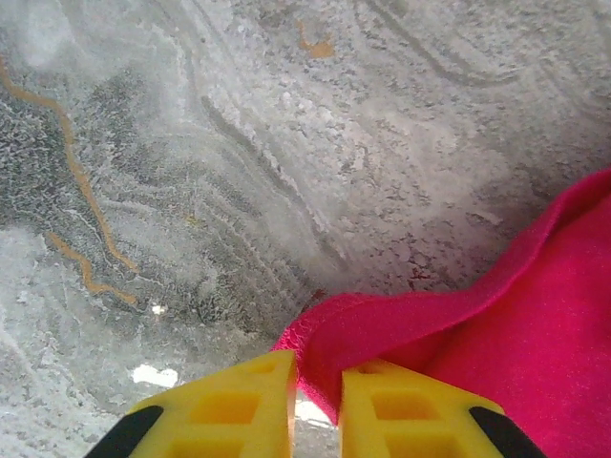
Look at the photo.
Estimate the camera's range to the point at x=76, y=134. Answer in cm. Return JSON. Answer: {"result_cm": 9.4}
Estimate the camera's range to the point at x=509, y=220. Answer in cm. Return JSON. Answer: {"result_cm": 10.8}
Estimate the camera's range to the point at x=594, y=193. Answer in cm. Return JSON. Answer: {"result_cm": 10.0}
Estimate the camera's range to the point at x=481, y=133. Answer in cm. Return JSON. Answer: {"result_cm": 10.3}
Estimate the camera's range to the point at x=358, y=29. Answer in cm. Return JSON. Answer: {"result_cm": 9.5}
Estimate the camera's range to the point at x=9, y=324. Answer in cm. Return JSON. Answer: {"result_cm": 10.0}
